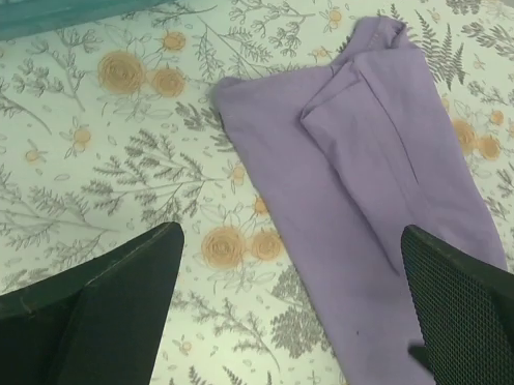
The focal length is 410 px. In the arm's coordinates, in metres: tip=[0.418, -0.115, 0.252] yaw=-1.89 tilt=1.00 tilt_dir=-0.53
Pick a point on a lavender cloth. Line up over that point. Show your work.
Lavender cloth: pixel (347, 145)
Going straight down, the gripper lands at: (211, 226)
Error right in the image ≈ 0.133 m
Error up in the image ≈ 0.083 m
Image right, in the arm's axes = (cos(yaw), sin(yaw)) = (cos(-1.89), sin(-1.89)) = (-0.314, -0.949)
Image up, in the arm's axes = (-sin(yaw), cos(yaw)) = (0.949, -0.314)
Move = error right · image right + error up · image up = 0.133 · (-0.314, -0.949) + 0.083 · (0.949, -0.314) = (0.037, -0.152) m
Goal = tip + move = (0.418, -0.115) + (0.037, -0.152) = (0.455, -0.267) m
Length of the move = √(0.037² + (-0.152)²) = 0.156 m
Lined up to begin with (within 0.02 m)? 0.156 ≥ 0.02, so no
